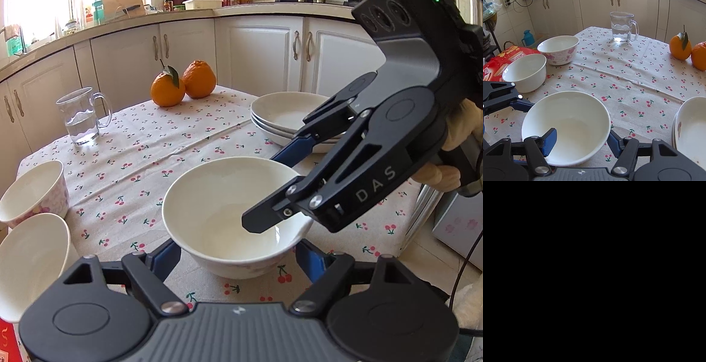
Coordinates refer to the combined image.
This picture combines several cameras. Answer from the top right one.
### From where the camera sits, does the large white bowl at pixel 568,121 lie nearer than the red package at pixel 496,64?
yes

### closest to cam between the plain white bowl at pixel 525,72 and the surface at 571,111?
surface at 571,111

### Estimate depth: the surface at 517,149. Use millimetres. Just the number.
77

### Could you work out the distance between the surface at 571,111 and the plain white bowl at pixel 525,72? Use millimetres. Just the number.
209

### Which is more close to camera, the surface at 682,108 or the surface at 541,3?
surface at 682,108

### I'm trying to figure out if the surface at 689,134 or the surface at 589,73 is closer to the camera. Which?
surface at 689,134

### How far does the surface at 492,142 lie from the point of view of this shot? Use millimetres. Just the number.
183

